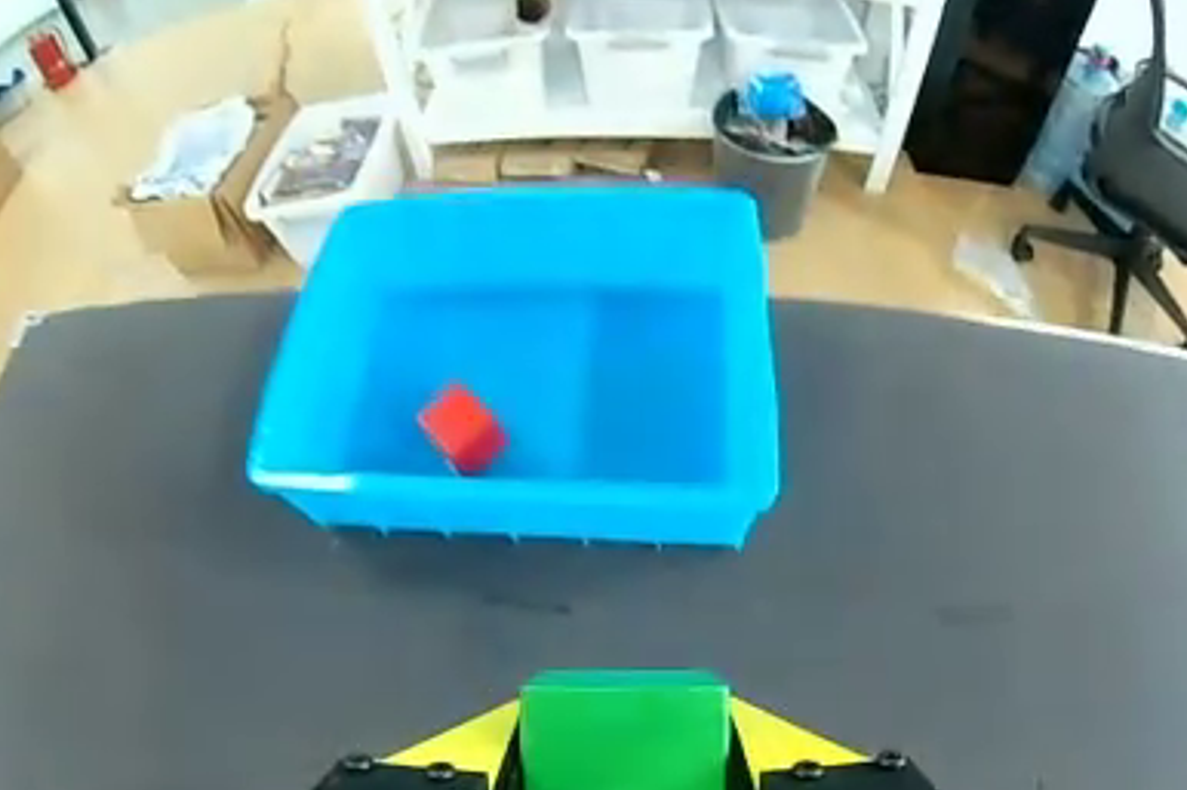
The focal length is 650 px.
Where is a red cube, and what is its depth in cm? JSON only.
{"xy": [459, 425], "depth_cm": 29.4}
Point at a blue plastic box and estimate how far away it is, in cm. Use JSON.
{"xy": [604, 312], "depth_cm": 35.5}
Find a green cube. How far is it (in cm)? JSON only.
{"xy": [622, 742], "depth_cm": 9.3}
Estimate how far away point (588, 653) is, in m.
0.283
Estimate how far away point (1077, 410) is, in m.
0.336
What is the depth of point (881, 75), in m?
1.269
